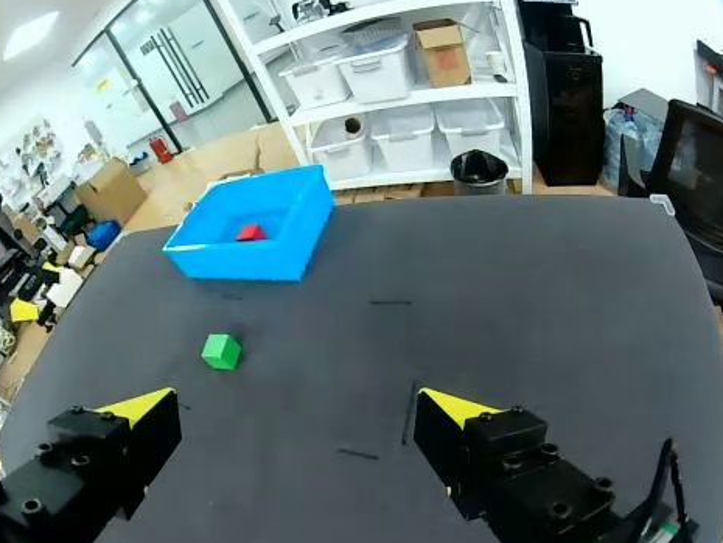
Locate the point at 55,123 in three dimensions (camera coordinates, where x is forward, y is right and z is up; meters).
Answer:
(2.411, -3.675, 1.930)

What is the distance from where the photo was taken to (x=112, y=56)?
2.52 metres

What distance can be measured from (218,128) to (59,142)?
7.083ft

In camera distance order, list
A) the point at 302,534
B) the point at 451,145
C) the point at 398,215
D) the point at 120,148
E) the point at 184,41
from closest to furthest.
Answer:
the point at 302,534 → the point at 398,215 → the point at 451,145 → the point at 184,41 → the point at 120,148

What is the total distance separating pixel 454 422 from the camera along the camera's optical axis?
0.08 meters

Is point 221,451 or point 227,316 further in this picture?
point 227,316

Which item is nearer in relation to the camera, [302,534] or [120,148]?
[302,534]

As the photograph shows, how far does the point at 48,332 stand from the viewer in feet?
6.04

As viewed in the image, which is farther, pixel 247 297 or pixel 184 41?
pixel 184 41

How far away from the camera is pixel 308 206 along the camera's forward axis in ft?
1.38

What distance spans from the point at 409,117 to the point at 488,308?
142.8 centimetres

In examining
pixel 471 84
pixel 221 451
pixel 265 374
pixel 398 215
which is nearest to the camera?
pixel 221 451

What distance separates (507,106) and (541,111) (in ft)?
0.61

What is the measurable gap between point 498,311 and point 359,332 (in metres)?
0.14

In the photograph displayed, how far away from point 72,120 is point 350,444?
4788 millimetres

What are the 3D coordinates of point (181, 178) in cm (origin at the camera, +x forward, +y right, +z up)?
(295.3, -183.8, 99.6)

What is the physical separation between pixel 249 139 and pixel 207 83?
3.269ft

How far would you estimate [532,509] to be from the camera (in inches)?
1.85

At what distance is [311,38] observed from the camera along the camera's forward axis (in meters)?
1.50

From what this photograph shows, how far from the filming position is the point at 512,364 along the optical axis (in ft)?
0.86

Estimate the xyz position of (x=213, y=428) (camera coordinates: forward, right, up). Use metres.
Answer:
(0.291, -0.149, -0.166)

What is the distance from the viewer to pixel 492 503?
60 millimetres

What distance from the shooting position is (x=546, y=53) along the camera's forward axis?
3.313ft
